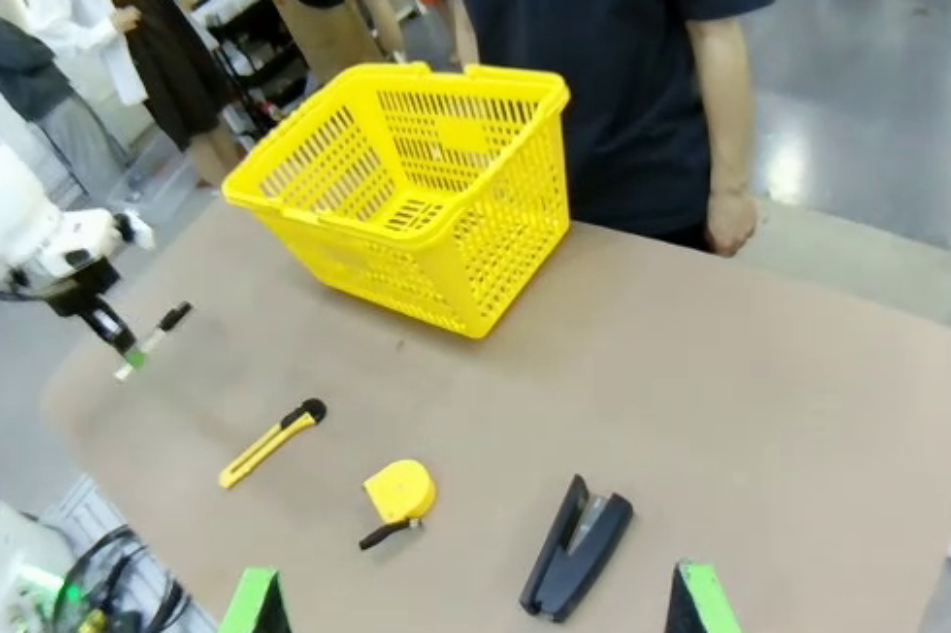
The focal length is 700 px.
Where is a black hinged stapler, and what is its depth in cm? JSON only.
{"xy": [589, 527], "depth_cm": 56.5}
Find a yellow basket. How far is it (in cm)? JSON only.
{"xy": [412, 183], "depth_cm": 94.3}
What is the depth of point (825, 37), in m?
2.455
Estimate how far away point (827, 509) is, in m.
0.510
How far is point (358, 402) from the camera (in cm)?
75.6
